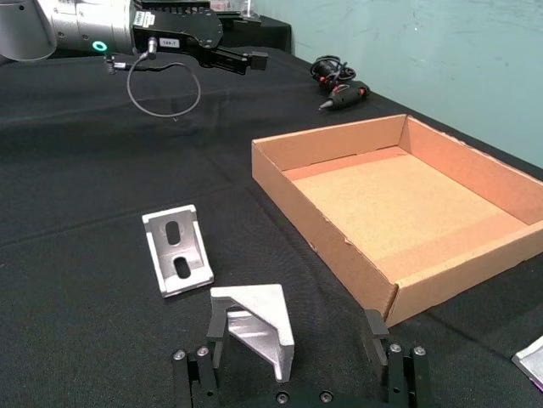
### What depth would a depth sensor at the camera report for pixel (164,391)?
Approximately 17.3cm.

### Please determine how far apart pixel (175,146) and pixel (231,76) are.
Approximately 30.2cm.

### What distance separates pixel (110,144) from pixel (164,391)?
Approximately 30.4cm.

